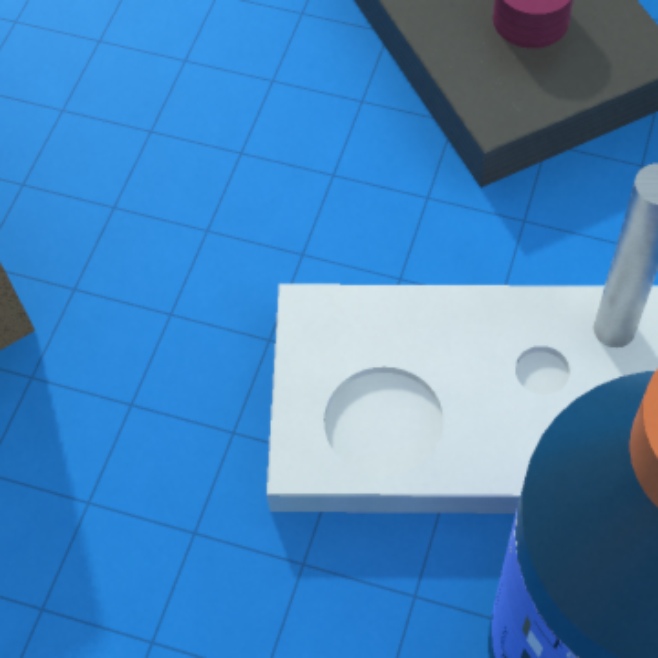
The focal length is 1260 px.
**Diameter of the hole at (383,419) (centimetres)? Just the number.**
3.2

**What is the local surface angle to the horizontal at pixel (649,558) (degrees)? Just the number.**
57

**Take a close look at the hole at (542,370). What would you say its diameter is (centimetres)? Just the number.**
1.5

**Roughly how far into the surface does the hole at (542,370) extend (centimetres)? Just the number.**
0.3

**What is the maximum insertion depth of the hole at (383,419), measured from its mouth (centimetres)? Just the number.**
0.4

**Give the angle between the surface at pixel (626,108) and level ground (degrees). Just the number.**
90

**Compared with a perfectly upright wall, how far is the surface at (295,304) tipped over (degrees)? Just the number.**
90

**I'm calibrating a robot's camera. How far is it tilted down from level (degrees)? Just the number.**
61

